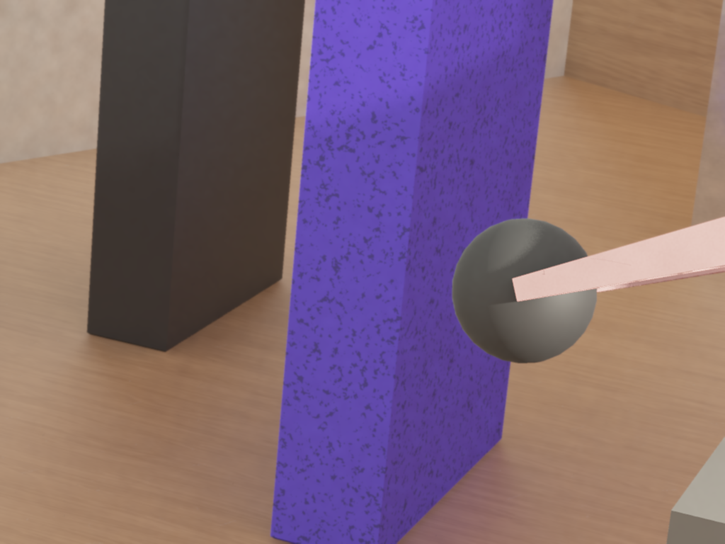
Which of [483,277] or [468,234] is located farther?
[468,234]

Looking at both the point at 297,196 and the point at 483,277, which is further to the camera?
the point at 297,196

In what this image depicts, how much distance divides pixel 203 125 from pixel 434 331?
0.722 meters

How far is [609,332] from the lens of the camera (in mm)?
3649

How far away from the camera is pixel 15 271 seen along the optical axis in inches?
144.54

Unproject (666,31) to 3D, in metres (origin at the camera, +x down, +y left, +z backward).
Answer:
(-0.570, -0.721, -5.219)

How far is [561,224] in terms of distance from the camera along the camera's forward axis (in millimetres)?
4225

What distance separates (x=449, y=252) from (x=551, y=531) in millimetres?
406

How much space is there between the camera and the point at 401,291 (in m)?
2.617

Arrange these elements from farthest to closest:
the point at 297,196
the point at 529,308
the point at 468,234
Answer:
the point at 297,196
the point at 468,234
the point at 529,308

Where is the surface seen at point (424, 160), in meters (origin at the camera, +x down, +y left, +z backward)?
(-0.131, -0.073, -2.593)

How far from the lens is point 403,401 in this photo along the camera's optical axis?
2.700m

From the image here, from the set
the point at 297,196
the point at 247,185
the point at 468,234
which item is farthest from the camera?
the point at 297,196

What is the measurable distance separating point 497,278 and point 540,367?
9.120 ft

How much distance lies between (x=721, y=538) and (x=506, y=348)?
134 mm

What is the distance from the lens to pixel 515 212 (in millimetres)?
2992

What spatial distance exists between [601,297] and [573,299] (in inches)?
123.81

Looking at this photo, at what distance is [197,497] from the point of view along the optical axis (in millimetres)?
2877

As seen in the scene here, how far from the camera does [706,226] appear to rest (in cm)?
66.0

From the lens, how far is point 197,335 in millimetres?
3459

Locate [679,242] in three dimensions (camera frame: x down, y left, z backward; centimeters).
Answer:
(-0.9, -9.6, -66.4)

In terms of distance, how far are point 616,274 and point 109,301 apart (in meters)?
2.752

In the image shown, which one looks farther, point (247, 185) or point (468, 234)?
point (247, 185)
